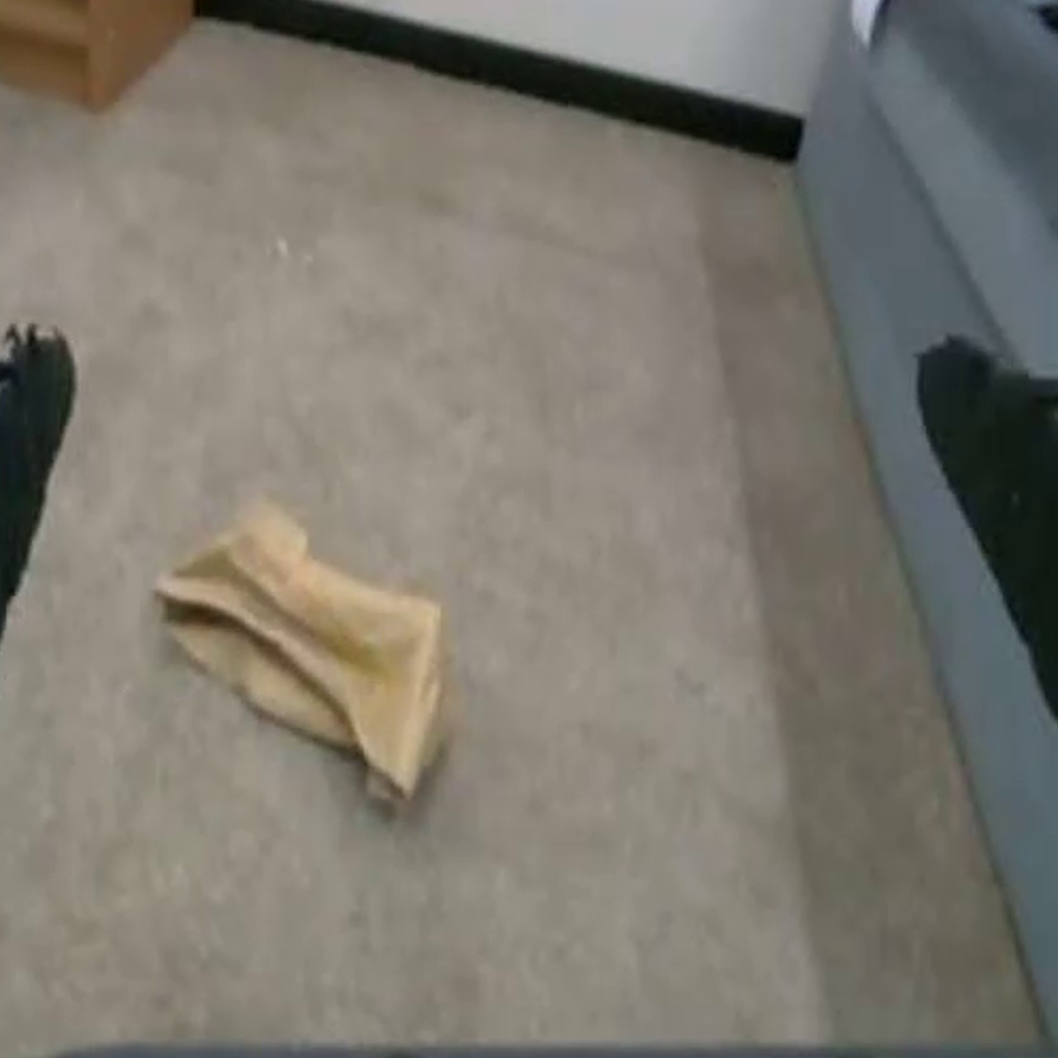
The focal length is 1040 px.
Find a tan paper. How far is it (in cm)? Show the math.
Location: (333, 654)
Opposite edges: (195, 555), (445, 722)
Size in pixels = √((445 - 195)² + (722 - 555)²) = 301 px
True size ≈ 16.6 cm
Distance = focal length × true size / size in pixels = 1040 × 16.6 / 301 = 57.4 cm
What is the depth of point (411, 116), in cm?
127.8
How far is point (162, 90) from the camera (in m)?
1.214
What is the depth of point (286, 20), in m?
1.406
